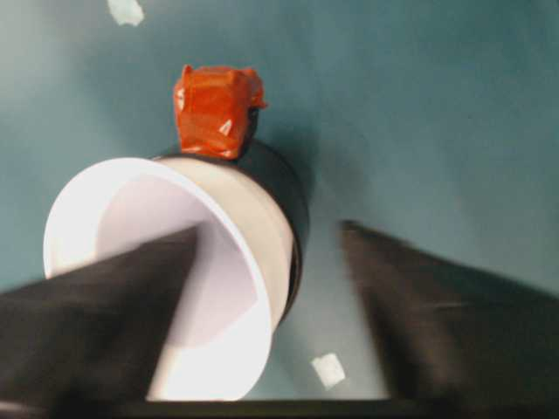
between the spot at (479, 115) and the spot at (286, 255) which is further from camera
The spot at (479, 115)
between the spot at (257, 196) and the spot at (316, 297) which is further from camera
The spot at (316, 297)
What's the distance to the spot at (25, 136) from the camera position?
0.242 m
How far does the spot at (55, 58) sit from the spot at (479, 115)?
0.179 m
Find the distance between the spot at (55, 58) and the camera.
0.230 m
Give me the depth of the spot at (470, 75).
0.218 m
